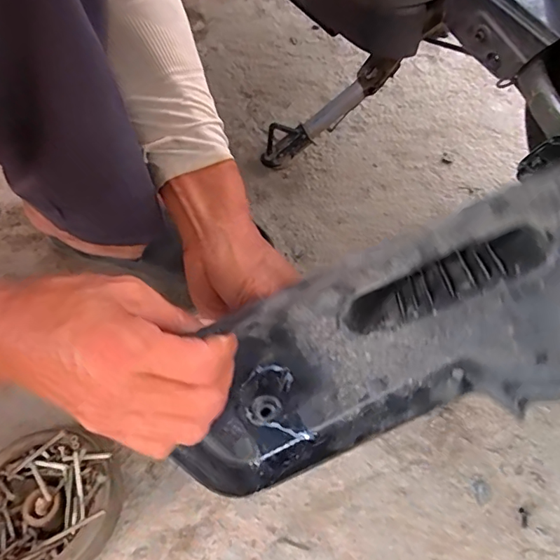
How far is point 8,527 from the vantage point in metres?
0.407

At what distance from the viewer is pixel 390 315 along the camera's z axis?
31.6cm

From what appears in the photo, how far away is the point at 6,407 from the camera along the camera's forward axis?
46.8cm

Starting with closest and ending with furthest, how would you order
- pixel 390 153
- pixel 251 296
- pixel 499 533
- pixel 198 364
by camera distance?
pixel 198 364
pixel 251 296
pixel 499 533
pixel 390 153

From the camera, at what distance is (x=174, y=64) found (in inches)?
13.81

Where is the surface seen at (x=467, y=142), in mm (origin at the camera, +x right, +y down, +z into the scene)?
(270, -198, 637)

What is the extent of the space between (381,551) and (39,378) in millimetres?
303

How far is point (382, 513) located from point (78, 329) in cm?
30.5

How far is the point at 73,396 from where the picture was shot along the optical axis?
27.5 cm

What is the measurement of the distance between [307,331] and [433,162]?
41.4cm

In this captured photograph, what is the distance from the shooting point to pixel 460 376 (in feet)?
0.934

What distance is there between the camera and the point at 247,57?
28.79 inches

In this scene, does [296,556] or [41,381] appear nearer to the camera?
[41,381]

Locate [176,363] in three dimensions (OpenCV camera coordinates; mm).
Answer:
(-53, 43, 258)

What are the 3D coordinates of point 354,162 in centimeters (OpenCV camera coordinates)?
(10.2, -15.9, 61.8)

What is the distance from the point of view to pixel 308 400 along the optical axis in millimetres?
328

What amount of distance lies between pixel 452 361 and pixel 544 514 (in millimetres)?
223

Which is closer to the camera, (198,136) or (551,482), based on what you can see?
(198,136)

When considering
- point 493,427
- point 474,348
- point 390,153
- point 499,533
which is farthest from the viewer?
point 390,153

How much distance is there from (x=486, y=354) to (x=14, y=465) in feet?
1.227

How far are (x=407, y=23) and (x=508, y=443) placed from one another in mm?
431

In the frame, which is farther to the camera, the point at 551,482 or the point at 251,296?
the point at 551,482

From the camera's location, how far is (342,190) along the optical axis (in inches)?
23.43
